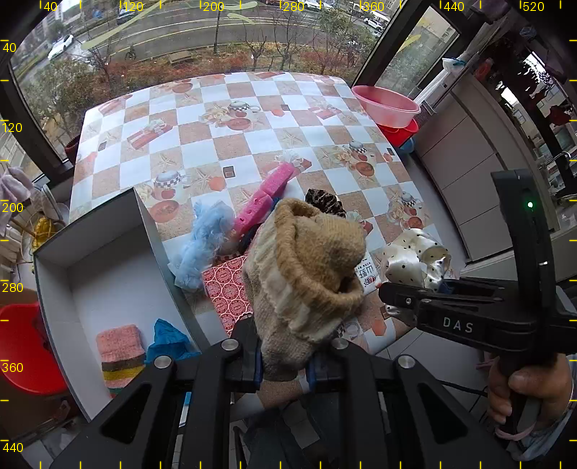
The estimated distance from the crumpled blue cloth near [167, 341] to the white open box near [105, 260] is 17.4 centimeters.
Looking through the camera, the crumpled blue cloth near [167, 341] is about 24.0 centimeters away.
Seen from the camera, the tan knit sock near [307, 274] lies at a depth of 6.5 centimeters.
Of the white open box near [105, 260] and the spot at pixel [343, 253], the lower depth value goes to the spot at pixel [343, 253].
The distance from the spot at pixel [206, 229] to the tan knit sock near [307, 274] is 24.6 centimeters.
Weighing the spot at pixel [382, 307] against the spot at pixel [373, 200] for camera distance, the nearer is the spot at pixel [382, 307].
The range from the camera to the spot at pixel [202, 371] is 6.2 centimeters.
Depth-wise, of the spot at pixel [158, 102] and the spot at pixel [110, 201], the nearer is the spot at pixel [110, 201].
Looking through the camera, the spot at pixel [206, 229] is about 28.3 centimeters away.
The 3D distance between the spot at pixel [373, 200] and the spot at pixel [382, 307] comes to 22.2 centimeters.
